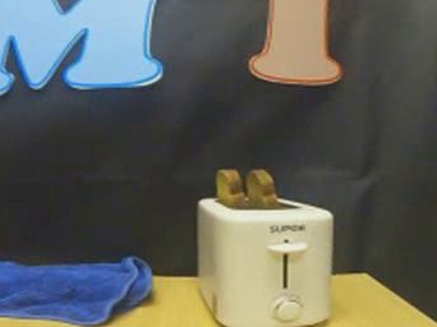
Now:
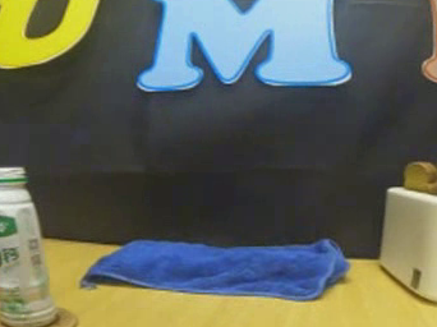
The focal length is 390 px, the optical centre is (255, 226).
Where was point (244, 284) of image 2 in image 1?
[39, 304]
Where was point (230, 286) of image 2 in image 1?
[25, 307]
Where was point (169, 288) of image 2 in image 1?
out of view
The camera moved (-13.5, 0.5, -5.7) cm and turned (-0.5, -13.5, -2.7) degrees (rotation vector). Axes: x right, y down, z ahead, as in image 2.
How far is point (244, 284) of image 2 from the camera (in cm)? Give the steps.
Match in image 1: (39, 304)
Lens distortion: too large to triangulate
Depth by eye ≈ 46.8 cm
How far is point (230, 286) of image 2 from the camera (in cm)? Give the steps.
Match in image 1: (25, 307)
Lens distortion: too large to triangulate
Depth by eye ≈ 46.4 cm
